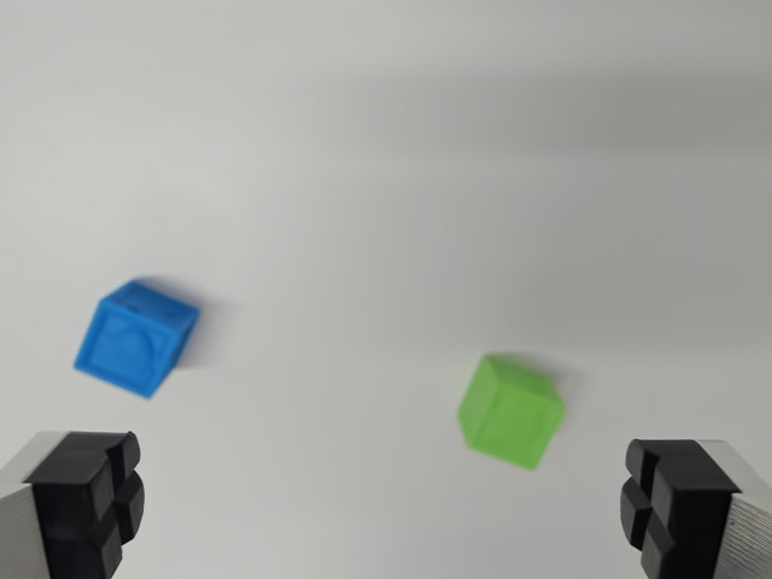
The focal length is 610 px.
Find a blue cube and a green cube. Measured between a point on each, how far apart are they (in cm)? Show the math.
Blue cube: pixel (134, 338), depth: about 39.8 cm
Green cube: pixel (512, 411), depth: about 42.9 cm
Gap across the image: about 25.7 cm
Depth gap = 42.9 - 39.8 = 3.1 cm
Total distance = sqrt(gap across the image^2 + depth gap^2) = sqrt(25.7^2 + 3.1^2) = 25.9 cm
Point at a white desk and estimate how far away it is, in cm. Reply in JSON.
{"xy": [398, 158], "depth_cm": 43.0}
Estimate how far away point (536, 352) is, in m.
0.473
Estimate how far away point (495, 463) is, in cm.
49.7
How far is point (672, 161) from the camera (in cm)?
43.9
